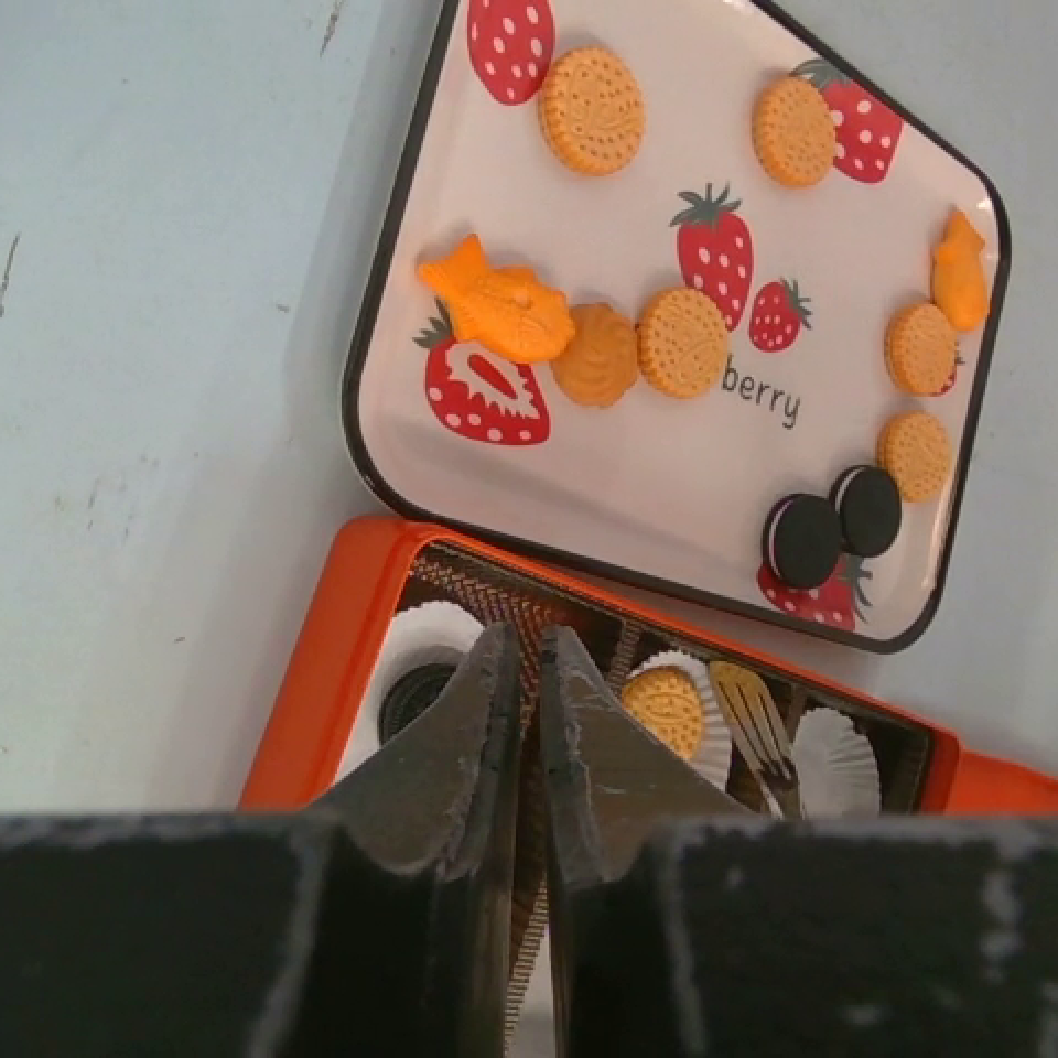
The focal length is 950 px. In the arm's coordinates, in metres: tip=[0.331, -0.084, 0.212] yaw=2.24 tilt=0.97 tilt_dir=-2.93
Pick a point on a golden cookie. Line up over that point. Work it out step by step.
Golden cookie: pixel (589, 93)
Spot straight below the gripper: (210, 564)
Offset right in the image ~ 0.143 m
Offset up in the image ~ 0.180 m
Image right, in the arm's axes = (cos(yaw), sin(yaw)) = (cos(2.24), sin(2.24)) = (-0.620, 0.784)
Image up, in the arm's axes = (-sin(yaw), cos(yaw)) = (-0.784, -0.620)
Move = offset right * image right + offset up * image up = 0.143 * (-0.620, 0.784) + 0.180 * (-0.784, -0.620) = (-0.230, 0.001) m
Target = tip + move = (0.331, -0.084) + (-0.230, 0.001) = (0.101, -0.083) m
Distance to move = sqrt((-0.230)**2 + 0.001**2) = 0.230 m
Lined up before moving (within 0.02 m)? 0.230 >= 0.02, so no
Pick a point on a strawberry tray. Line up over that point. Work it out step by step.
Strawberry tray: pixel (627, 490)
Spot straight below the gripper: (210, 564)
Offset right in the image ~ 0.173 m
Offset up in the image ~ 0.024 m
Image right, in the arm's axes = (cos(yaw), sin(yaw)) = (cos(2.24), sin(2.24)) = (-0.620, 0.784)
Image up, in the arm's axes = (-sin(yaw), cos(yaw)) = (-0.784, -0.620)
Move = offset right * image right + offset up * image up = 0.173 * (-0.620, 0.784) + 0.024 * (-0.784, -0.620) = (-0.126, 0.121) m
Target = tip + move = (0.331, -0.084) + (-0.126, 0.121) = (0.205, 0.037) m
Distance to move = sqrt((-0.126)**2 + 0.121**2) = 0.175 m
Lined up before moving (within 0.02 m)? 0.175 >= 0.02, so no
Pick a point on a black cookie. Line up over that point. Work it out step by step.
Black cookie: pixel (803, 541)
Spot straight below the gripper: (210, 564)
Offset right in the image ~ 0.272 m
Offset up in the image ~ -0.001 m
Image right, in the arm's axes = (cos(yaw), sin(yaw)) = (cos(2.24), sin(2.24)) = (-0.620, 0.784)
Image up, in the arm's axes = (-sin(yaw), cos(yaw)) = (-0.784, -0.620)
Move = offset right * image right + offset up * image up = 0.272 * (-0.620, 0.784) + (-0.001) * (-0.784, -0.620) = (-0.168, 0.214) m
Target = tip + move = (0.331, -0.084) + (-0.168, 0.214) = (0.163, 0.130) m
Distance to move = sqrt((-0.168)**2 + 0.214**2) = 0.272 m
Lined up before moving (within 0.02 m)? 0.272 >= 0.02, so no
